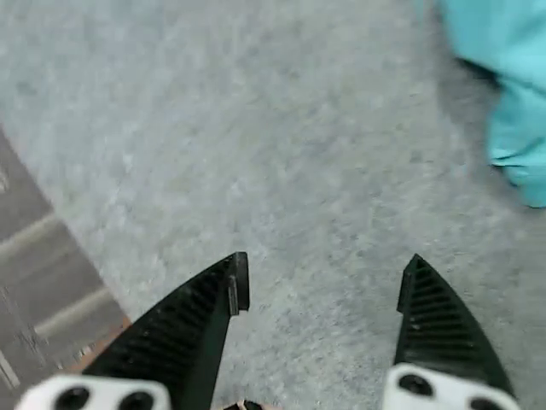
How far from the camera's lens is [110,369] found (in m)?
0.08

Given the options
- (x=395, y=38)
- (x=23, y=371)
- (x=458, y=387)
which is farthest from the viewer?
(x=23, y=371)

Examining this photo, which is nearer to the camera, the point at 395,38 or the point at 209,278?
the point at 209,278

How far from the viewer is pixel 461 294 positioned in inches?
8.94

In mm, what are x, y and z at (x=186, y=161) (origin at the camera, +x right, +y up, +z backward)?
(-47, 24, -237)

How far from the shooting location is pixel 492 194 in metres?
0.22

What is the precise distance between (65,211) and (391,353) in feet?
0.72

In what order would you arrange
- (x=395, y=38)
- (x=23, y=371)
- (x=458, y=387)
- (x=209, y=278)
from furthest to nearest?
(x=23, y=371)
(x=395, y=38)
(x=209, y=278)
(x=458, y=387)

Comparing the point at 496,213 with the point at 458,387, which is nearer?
the point at 458,387

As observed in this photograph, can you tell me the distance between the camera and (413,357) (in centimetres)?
8.3

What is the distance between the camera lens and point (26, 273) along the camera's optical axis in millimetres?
819

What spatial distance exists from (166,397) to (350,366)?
0.621 feet

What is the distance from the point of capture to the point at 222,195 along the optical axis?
23.6 cm

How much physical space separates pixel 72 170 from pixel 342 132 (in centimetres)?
17.0

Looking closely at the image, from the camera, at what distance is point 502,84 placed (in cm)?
20.1

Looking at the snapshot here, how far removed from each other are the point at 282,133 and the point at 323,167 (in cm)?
3.2

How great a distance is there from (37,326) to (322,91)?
33.79 inches

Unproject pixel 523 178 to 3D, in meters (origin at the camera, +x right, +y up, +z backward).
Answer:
(0.145, 0.012, -0.217)

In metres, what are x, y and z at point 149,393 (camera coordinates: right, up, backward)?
(-0.021, -0.036, -0.072)

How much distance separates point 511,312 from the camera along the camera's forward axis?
0.23m

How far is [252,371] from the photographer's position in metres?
0.24

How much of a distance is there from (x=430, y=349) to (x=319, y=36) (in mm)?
187
